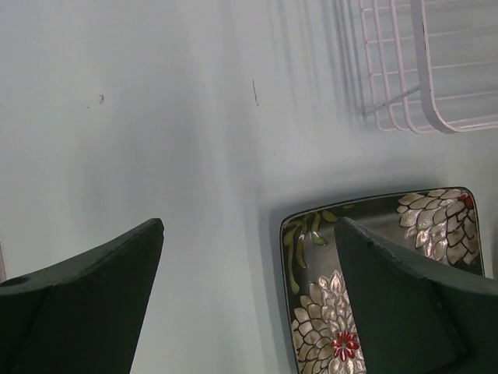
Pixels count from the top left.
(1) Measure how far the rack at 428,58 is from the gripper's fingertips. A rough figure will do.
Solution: It's 15cm.
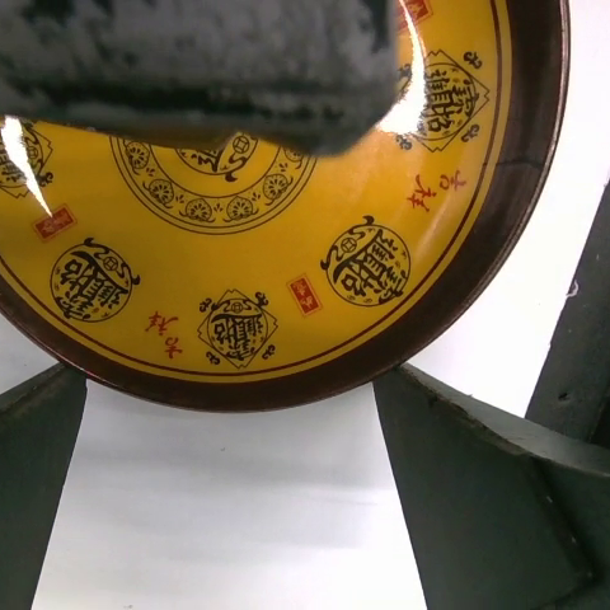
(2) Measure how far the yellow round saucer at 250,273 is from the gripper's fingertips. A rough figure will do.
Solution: It's 3cm.
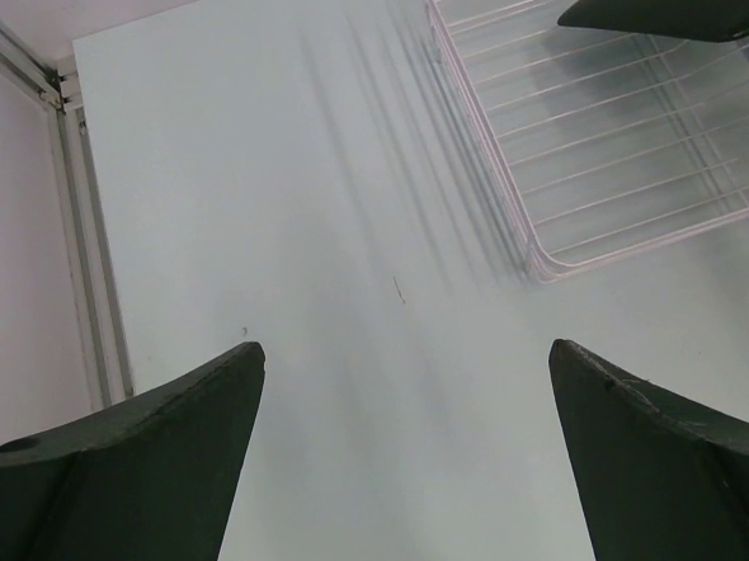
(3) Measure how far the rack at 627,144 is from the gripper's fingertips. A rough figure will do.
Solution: It's 41cm.
